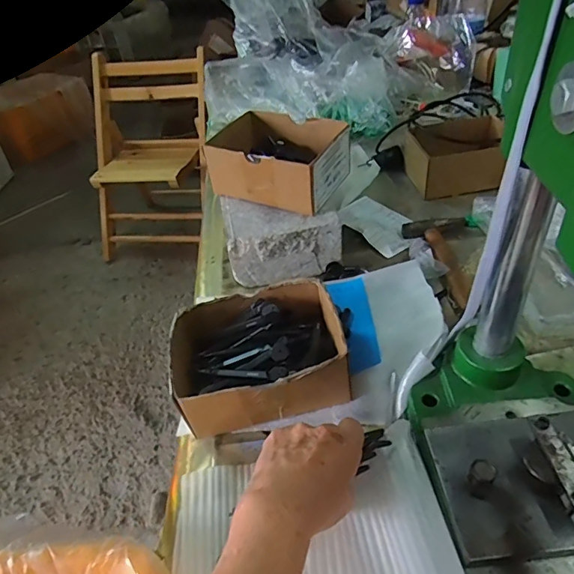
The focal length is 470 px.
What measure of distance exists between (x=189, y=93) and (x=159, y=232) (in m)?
0.463

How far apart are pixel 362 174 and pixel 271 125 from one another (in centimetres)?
16.8

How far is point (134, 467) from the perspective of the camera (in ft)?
3.305

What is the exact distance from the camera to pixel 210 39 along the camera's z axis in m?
2.477

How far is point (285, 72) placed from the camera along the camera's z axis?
3.371ft

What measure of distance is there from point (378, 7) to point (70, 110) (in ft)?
5.056

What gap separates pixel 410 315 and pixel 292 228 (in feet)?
0.565

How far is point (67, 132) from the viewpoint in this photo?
7.512ft

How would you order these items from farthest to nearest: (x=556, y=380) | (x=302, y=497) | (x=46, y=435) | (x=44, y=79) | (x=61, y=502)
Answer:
1. (x=44, y=79)
2. (x=46, y=435)
3. (x=61, y=502)
4. (x=556, y=380)
5. (x=302, y=497)

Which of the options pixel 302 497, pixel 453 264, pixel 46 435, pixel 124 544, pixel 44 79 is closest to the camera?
pixel 302 497

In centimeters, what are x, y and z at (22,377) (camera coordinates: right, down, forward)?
(-69.0, 23.5, 121.3)

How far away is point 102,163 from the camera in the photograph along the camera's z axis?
4.996 ft

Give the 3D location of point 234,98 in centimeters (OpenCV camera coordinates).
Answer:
(-11.3, -40.3, 99.5)

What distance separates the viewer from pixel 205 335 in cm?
48.7

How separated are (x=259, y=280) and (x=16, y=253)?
138.9 cm

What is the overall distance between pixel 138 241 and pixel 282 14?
2.817ft

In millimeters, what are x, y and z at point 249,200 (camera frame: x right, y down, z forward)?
(-50, -113, 609)

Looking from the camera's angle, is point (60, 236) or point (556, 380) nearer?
point (556, 380)

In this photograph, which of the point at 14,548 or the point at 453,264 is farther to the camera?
the point at 453,264

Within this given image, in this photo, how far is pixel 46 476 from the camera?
101.3 cm

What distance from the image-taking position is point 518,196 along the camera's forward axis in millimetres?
318

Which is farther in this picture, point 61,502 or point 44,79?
point 44,79

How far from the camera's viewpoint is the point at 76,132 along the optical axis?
2294 millimetres
